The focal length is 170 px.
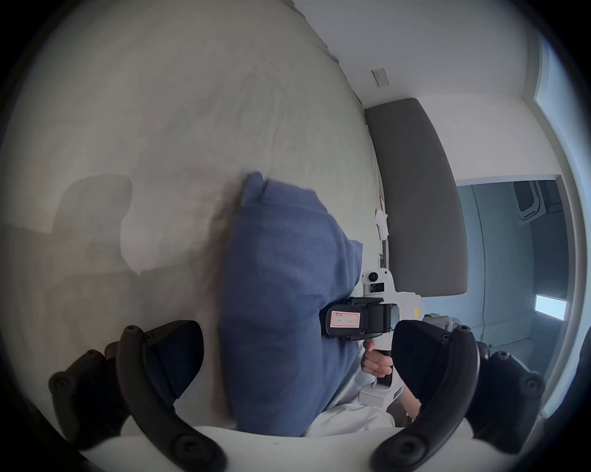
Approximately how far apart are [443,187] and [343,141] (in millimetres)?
839

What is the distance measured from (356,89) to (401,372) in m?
1.68

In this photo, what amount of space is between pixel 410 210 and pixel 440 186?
25.4 cm

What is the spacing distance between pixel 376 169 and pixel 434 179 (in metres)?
0.38

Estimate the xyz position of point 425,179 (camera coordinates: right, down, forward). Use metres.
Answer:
(0.765, -0.337, 0.817)

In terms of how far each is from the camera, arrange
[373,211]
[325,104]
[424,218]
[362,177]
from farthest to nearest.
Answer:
[424,218], [373,211], [362,177], [325,104]

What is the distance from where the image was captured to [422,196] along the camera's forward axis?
32.07 inches

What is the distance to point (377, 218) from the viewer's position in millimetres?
668

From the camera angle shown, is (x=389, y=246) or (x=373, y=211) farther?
(x=389, y=246)

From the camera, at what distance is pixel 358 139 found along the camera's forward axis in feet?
1.72

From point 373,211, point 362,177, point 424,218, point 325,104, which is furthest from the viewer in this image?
point 424,218

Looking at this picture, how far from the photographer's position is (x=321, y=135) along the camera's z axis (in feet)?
0.82

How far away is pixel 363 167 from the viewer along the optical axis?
20.25 inches

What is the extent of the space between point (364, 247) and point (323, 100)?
1.165 feet

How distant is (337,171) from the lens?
0.29 meters

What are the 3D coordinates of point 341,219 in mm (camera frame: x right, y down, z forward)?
(77, -29, 288)

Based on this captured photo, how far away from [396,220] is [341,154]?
745 mm

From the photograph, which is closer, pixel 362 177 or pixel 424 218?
pixel 362 177

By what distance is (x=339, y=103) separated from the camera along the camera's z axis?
0.40m

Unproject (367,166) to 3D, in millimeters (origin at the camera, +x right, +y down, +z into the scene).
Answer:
(288, -282, 625)

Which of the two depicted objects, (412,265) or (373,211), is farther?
(412,265)

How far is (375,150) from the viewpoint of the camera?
3.407 feet

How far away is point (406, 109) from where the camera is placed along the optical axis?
2.965 feet
